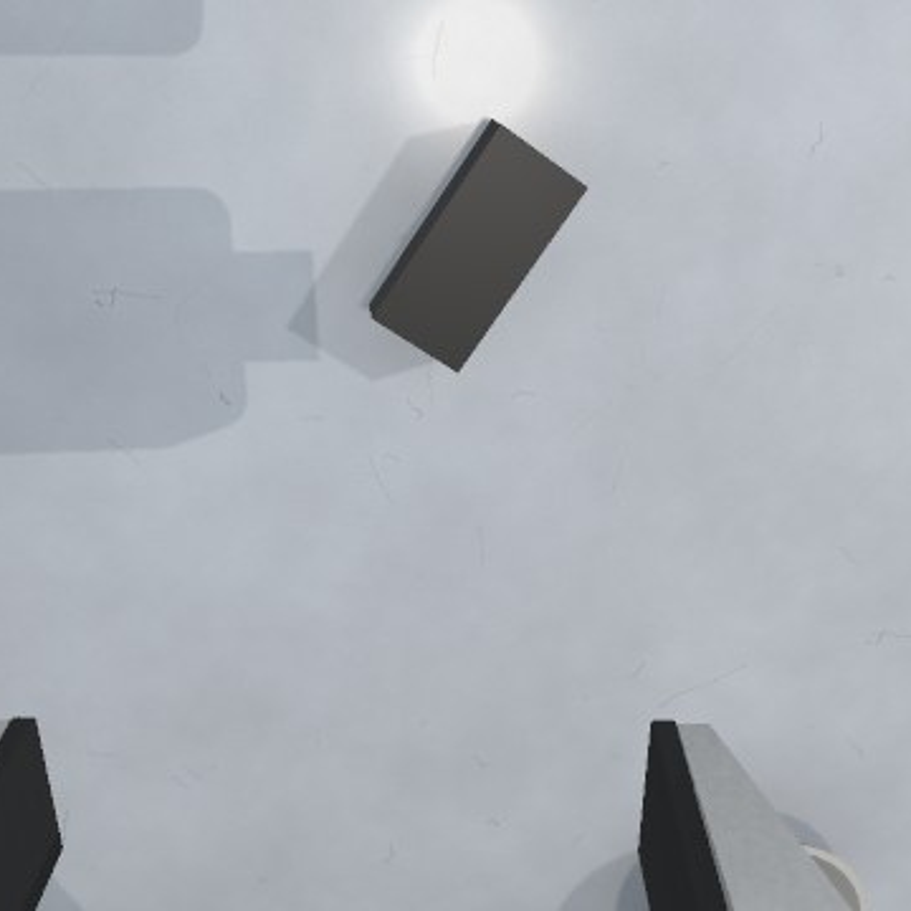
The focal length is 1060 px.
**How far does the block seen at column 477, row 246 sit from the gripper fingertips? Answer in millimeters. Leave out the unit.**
206

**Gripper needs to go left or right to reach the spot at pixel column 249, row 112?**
left

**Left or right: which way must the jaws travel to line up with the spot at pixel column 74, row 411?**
left

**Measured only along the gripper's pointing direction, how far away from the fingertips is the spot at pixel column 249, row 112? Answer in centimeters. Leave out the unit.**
21.7

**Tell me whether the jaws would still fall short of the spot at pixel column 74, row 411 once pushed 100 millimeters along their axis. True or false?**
true

